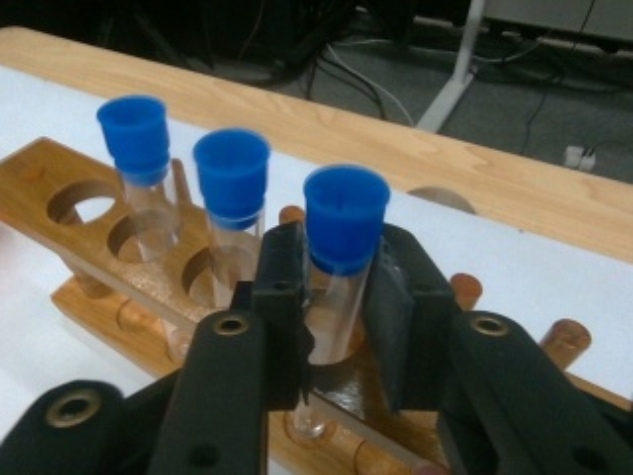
Operator: please estimate depth for point <260, 80>
(in cm) Round it. Number only.
Robot: 157
Operator: In this picture, how far from the camera is point <376, 139>, in cm? Round it. Number only.
Robot: 34
Operator: How far from point <376, 139> is point <592, 64>, in cm? Round it. Number only.
Robot: 175
Operator: Would you say point <212, 337> sits under 3cm away from the camera? (Y/N)
Robot: N
